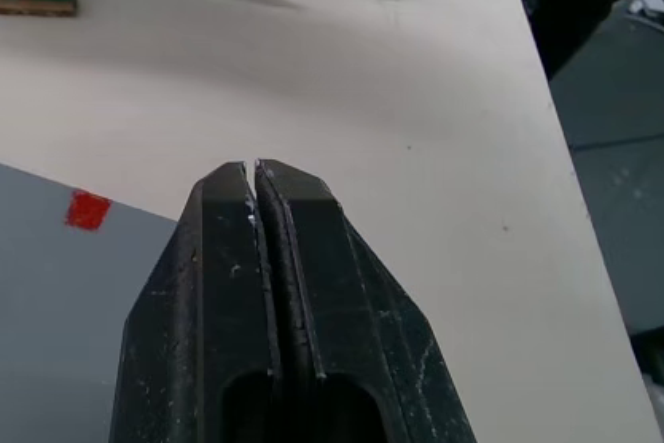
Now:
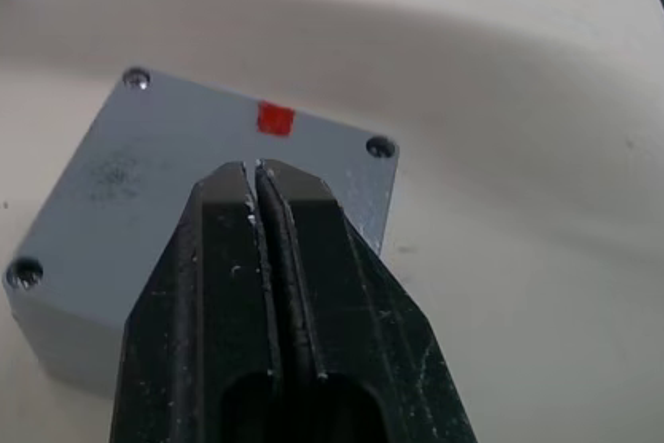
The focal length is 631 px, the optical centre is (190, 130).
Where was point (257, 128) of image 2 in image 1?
[65, 220]
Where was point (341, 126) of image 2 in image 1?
[160, 219]
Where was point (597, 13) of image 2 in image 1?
[485, 92]
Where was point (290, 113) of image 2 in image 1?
[106, 204]
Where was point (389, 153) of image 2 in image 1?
hidden
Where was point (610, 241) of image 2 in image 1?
[475, 336]
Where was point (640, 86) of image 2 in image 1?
[521, 168]
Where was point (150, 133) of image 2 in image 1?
out of view
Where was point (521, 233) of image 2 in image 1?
hidden
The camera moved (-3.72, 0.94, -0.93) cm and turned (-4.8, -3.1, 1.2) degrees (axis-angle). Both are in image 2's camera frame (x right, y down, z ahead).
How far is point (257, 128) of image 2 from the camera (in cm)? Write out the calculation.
Same point in image 1: (65, 220)
Lens distortion: small
Without the rotation = (65, 220) rotated by (4.8, 3.1, -1.2) degrees = (102, 168)
Disparity in x = 102 - 257 = -155 px
Pixels from centre = 102 - 190 = -88 px
Depth = (focal length × move right - pixels from centre × move ahead) / disparity = (631 × (-3.72) - (-88) × (-0.93)) / (-155) = (-2347.32 - 81.84) / (-155) = -2429.16 / (-155) = 15.7 cm
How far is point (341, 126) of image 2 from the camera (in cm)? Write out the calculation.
Same point in image 1: (160, 219)
Lens distortion: small
Without the rotation = (160, 219) rotated by (4.8, 3.1, -1.2) degrees = (196, 166)
Disparity in x = 196 - 341 = -145 px
Pixels from centre = 196 - 190 = 6 px
Depth = (focal length × move right - pixels from centre × move ahead) / disparity = (631 × (-3.72) - 6 × (-0.93)) / (-145) = (-2347.32 - (-5.58)) / (-145) = -2341.74 / (-145) = 16.1 cm
